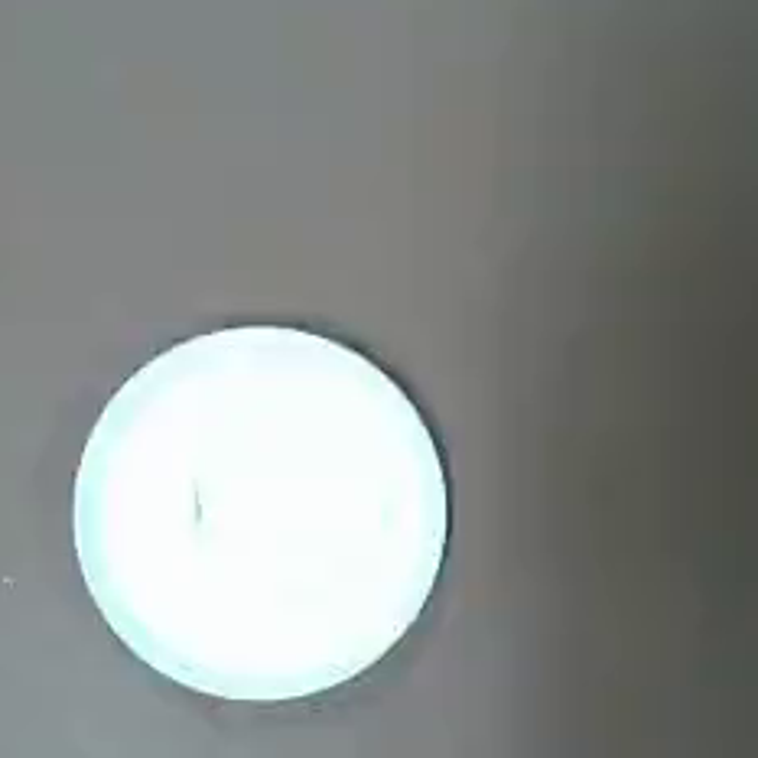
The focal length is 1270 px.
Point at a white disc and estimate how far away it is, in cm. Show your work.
Location: (258, 483)
Edges: (76, 515), (447, 515)
Size in the image = 447 − 76 = 371 px
Real size ≈ 18.5 cm
Depth = focal length × real size ÷ size in the image = 1270 × 18.5 ÷ 371 = 63.3 cm
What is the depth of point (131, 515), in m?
0.636
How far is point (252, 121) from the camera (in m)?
0.640
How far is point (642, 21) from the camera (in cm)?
63.7
